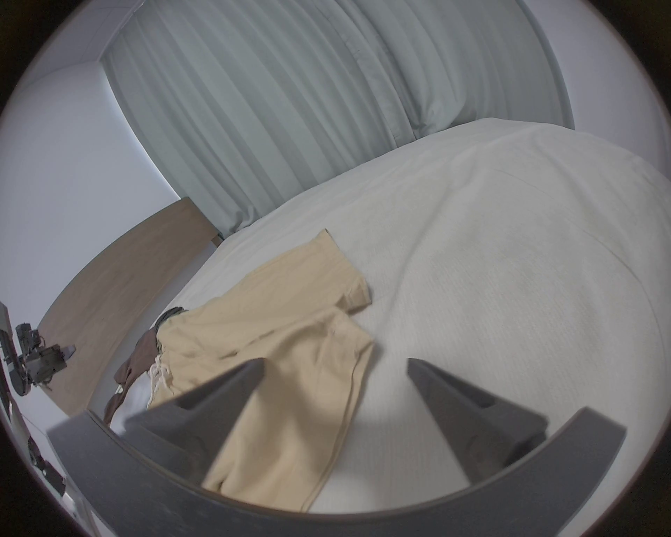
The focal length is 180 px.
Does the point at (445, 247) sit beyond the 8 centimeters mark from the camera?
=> yes
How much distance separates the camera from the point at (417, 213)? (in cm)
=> 24.4 centimeters
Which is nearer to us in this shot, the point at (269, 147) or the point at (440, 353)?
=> the point at (440, 353)
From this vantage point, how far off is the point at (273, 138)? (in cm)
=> 88.7 centimeters
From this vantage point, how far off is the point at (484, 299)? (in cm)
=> 10.7 centimeters
